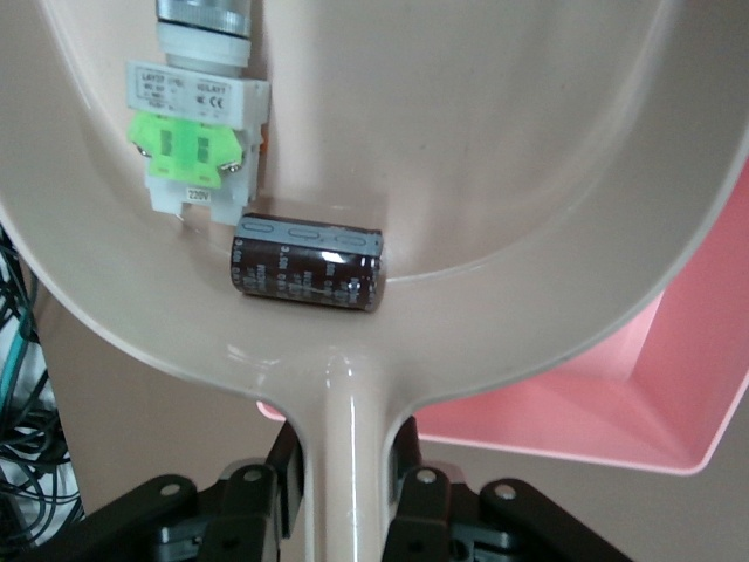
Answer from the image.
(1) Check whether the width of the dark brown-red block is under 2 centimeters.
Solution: no
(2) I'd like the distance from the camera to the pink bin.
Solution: 38.6 centimeters
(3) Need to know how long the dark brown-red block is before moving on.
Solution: 5.6 centimeters
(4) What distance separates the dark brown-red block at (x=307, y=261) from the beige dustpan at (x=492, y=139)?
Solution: 8.4 centimeters
